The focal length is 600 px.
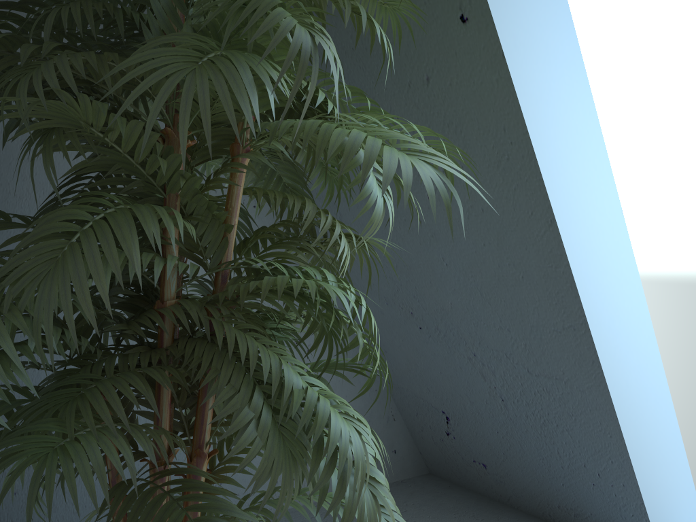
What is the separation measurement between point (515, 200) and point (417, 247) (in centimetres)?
47

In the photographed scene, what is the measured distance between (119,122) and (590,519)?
7.44ft

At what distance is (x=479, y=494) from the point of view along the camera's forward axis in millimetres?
2749

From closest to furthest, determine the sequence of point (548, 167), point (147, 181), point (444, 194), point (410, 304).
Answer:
point (444, 194), point (147, 181), point (548, 167), point (410, 304)

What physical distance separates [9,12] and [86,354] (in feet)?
1.95

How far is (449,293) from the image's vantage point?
207cm

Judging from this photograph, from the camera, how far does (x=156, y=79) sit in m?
0.57

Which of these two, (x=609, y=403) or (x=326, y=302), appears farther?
(x=609, y=403)

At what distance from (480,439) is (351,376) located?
60cm

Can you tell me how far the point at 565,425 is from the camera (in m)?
2.05

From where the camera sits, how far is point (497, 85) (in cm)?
147

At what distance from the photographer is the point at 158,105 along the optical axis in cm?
56

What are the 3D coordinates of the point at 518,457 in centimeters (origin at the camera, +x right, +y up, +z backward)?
(67, -77, -237)

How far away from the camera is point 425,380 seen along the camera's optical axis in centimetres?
251

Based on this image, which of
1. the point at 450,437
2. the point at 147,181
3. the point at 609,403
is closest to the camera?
the point at 147,181

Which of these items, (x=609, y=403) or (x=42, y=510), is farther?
(x=609, y=403)

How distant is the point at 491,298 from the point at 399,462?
126 centimetres

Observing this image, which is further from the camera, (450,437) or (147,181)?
(450,437)

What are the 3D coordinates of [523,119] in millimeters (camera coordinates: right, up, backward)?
(429, 346, -1478)

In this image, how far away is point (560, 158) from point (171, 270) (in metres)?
1.12

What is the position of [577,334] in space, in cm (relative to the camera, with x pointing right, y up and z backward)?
(67, -21, -177)

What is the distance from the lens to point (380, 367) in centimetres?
112

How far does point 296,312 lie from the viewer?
938 mm
